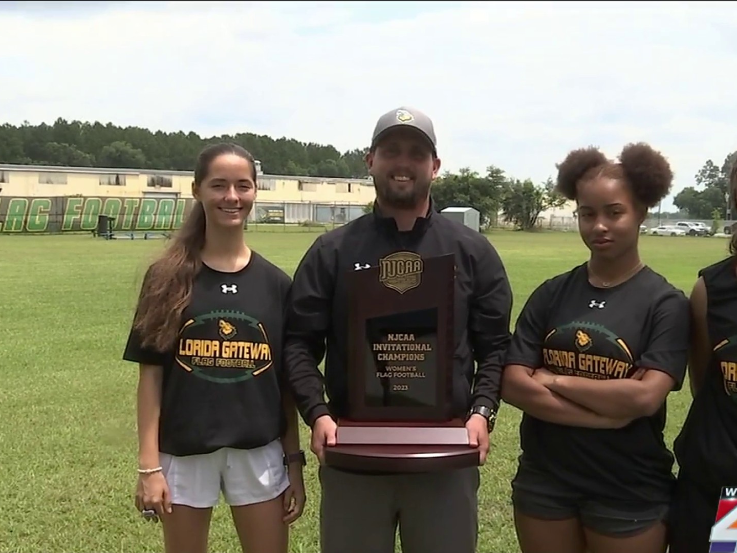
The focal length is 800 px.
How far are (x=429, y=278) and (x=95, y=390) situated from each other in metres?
5.96

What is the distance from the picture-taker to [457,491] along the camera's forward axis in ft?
9.95

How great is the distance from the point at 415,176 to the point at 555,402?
971mm

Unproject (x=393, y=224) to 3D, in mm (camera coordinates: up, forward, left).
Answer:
(201, 3112, -95)

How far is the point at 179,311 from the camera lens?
3.03m

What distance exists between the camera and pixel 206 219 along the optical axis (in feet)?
10.6

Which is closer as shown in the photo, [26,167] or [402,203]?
[402,203]

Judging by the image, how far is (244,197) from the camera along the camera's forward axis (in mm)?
3187

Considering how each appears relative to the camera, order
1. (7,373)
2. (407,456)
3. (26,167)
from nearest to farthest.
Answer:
1. (407,456)
2. (7,373)
3. (26,167)

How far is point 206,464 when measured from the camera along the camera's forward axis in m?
3.11

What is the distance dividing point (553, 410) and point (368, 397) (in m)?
0.66

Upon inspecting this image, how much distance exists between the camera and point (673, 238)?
57516mm

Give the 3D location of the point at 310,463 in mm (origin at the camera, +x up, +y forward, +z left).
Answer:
(-1378, 5893, 425)

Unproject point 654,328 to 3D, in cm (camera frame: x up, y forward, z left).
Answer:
(-18, 285, -100)

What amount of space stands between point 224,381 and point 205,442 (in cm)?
25

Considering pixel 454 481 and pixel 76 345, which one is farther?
pixel 76 345

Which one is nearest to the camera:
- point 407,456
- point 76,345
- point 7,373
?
point 407,456

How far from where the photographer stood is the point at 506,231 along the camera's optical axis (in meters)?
65.1

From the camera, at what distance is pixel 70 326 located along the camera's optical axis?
11.7 meters

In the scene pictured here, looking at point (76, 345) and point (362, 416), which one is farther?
point (76, 345)

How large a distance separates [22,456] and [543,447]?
4.33 meters

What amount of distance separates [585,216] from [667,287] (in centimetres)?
38

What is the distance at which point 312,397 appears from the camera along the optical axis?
2970 millimetres
